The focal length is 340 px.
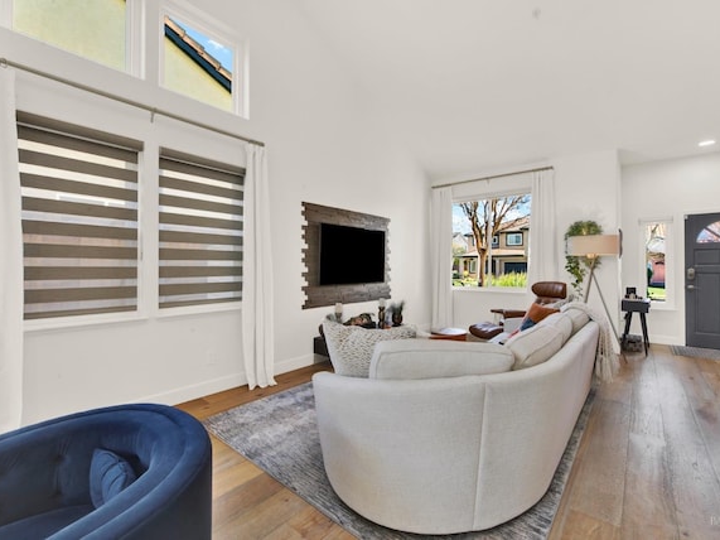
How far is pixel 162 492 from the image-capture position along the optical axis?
0.71m

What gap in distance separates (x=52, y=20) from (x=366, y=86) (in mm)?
3299

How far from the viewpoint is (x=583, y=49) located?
11.3 feet

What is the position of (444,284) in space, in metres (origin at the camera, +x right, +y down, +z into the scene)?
(1.47, 0.26, 5.99)

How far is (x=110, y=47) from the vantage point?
2.51 meters

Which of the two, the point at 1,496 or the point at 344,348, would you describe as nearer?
the point at 1,496

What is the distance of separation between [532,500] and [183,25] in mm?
4153

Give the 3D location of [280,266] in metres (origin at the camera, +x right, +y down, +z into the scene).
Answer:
(-0.85, -0.03, 3.59)

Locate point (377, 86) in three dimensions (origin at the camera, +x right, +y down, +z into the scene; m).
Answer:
(0.23, -2.44, 4.54)

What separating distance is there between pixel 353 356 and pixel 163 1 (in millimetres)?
3207

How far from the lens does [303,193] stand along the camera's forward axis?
3.81 m

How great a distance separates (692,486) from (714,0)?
3.68 m

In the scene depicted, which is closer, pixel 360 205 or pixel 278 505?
pixel 278 505

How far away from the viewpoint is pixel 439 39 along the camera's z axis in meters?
3.68

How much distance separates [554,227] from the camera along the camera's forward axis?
5.02 meters

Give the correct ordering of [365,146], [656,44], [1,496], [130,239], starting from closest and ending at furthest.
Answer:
1. [1,496]
2. [130,239]
3. [656,44]
4. [365,146]

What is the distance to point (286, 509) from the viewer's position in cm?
158

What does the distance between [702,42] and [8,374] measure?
5980mm

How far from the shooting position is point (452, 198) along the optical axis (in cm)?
602

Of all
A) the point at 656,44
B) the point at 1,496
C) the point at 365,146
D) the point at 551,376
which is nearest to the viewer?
the point at 1,496

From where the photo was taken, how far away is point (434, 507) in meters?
1.38

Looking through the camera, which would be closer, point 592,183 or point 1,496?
point 1,496

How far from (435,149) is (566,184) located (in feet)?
6.43
